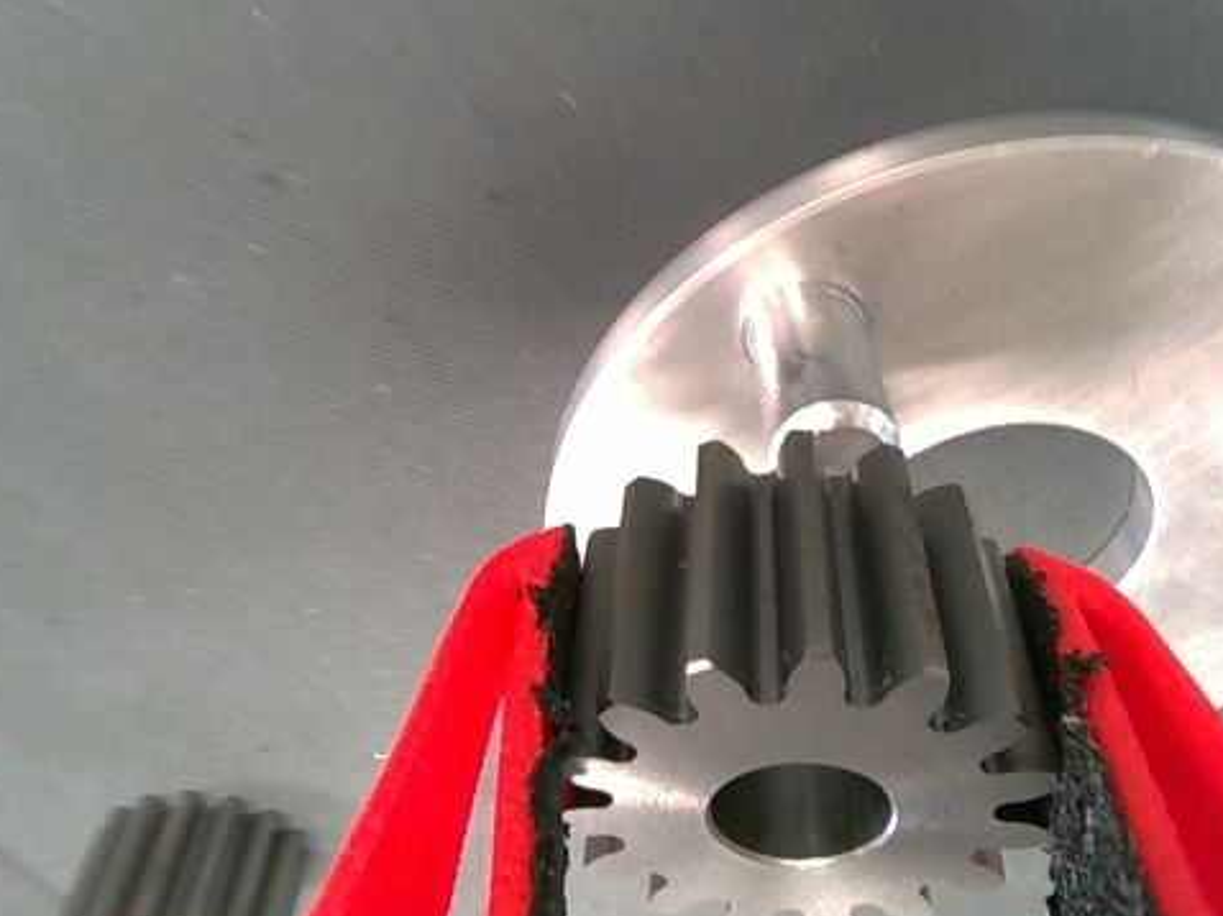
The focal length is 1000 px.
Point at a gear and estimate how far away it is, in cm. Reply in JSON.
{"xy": [812, 730], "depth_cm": 7.7}
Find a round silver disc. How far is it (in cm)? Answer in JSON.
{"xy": [1134, 282], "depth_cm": 12.5}
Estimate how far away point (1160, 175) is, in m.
0.116
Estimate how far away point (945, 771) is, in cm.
7.9
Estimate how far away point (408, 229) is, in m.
0.123
